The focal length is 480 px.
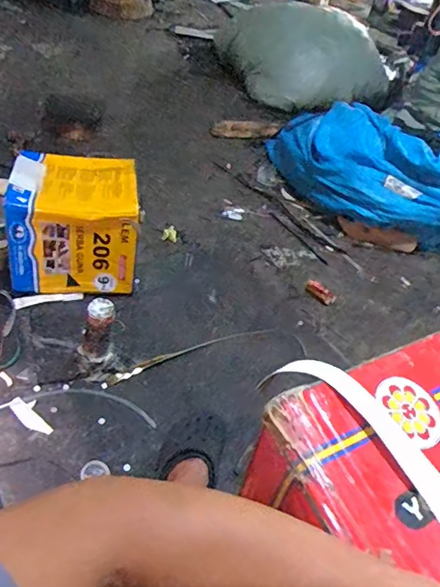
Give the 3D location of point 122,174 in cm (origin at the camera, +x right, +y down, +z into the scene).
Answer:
(-20.4, -24.8, 97.7)

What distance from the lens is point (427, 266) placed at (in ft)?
4.433

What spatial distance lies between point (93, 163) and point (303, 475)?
32.84 inches

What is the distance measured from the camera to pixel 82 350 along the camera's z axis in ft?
2.849

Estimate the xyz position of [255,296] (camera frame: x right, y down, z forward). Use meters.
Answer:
(0.086, 0.008, 1.159)

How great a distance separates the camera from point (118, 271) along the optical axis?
0.995 metres

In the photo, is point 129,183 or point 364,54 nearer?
point 129,183

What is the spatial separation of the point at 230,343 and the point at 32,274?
438 mm

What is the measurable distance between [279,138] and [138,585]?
1.526 m

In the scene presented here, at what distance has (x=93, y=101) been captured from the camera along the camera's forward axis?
70.16 inches

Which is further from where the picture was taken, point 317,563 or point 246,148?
point 246,148

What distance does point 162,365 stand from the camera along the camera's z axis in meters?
0.968

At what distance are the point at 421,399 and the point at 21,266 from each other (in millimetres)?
779

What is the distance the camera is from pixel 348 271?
127.3 cm

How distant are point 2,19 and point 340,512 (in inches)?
107.25

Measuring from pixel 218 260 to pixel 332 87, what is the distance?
1105 millimetres

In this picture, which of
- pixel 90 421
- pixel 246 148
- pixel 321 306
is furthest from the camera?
pixel 246 148

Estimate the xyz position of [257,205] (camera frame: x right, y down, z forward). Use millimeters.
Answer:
(116, -272, 1463)

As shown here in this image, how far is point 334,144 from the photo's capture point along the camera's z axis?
4.534 ft

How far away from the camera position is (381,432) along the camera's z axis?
42.8 centimetres

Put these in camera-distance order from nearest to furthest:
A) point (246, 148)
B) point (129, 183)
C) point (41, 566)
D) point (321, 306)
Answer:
point (41, 566), point (129, 183), point (321, 306), point (246, 148)

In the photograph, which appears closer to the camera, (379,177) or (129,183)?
(129,183)

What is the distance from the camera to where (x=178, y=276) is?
3.827 ft
